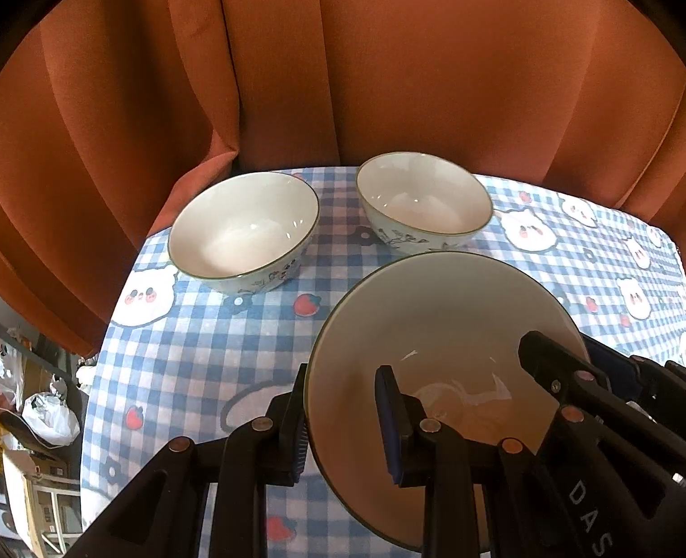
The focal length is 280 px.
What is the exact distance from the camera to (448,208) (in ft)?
0.87

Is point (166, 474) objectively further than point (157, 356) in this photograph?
No

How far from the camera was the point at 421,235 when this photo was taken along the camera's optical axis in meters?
0.20

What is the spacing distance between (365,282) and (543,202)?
1.345 feet

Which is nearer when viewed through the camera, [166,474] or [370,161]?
[166,474]

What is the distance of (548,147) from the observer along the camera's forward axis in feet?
1.00

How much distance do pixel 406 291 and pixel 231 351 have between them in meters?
0.16

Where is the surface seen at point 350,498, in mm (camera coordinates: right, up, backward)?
(2, -71, -70)

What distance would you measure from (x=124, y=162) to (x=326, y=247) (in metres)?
0.31

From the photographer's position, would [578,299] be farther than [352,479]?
Yes

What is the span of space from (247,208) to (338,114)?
0.17m

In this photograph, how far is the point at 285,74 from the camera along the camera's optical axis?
23.3 cm

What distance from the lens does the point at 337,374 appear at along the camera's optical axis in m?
0.10

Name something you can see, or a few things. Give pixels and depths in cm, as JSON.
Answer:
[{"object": "plate", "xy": [435, 319], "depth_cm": 13.1}, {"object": "curtain", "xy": [386, 74], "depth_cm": 25.1}]

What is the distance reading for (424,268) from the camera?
0.12 meters

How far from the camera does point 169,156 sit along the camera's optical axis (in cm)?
34.0

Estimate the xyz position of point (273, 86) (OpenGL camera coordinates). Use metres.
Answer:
(-0.076, 0.212, -0.244)

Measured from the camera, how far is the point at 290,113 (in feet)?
0.93
